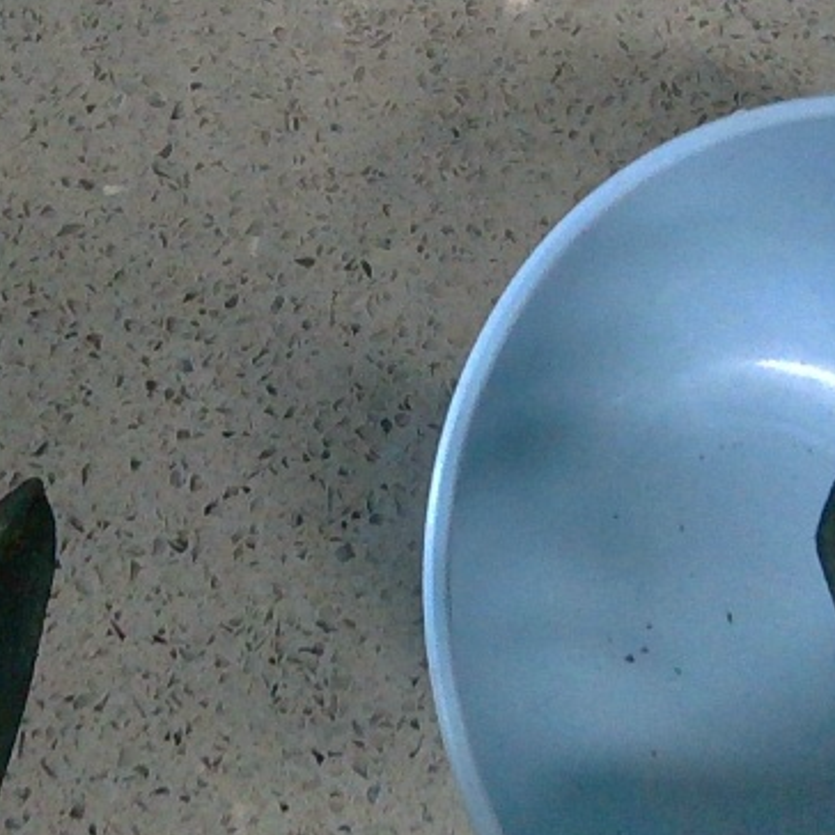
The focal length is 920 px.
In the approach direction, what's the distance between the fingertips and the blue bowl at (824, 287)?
0.065 meters
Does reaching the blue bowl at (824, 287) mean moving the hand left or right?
Right
